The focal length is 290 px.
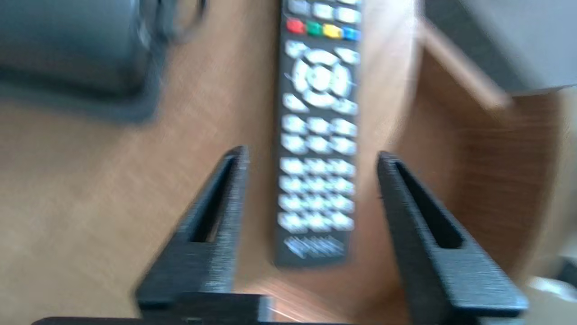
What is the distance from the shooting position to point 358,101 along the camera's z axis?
21.6 centimetres

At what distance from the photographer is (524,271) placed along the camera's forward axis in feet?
0.87

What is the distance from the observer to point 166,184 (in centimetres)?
18.6

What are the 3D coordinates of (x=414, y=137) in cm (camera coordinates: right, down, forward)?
(14.5, -3.3, 33.6)

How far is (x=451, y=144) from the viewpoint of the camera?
1.137 ft

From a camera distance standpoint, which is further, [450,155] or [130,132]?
[450,155]

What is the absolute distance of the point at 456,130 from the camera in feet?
1.13

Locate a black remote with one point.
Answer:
(317,135)

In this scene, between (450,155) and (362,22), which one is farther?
(450,155)

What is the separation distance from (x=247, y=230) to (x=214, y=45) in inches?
4.89

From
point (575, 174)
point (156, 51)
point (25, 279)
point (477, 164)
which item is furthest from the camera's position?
point (477, 164)

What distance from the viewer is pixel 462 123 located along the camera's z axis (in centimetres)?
33.4

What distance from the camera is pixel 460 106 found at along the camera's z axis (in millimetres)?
317

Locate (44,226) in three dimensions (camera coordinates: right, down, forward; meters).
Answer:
(-0.144, 0.035, 0.171)

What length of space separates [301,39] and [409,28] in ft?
0.32

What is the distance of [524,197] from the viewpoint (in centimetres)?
27.9

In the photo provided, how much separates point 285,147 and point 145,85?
8.0cm

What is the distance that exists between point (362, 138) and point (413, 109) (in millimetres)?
148
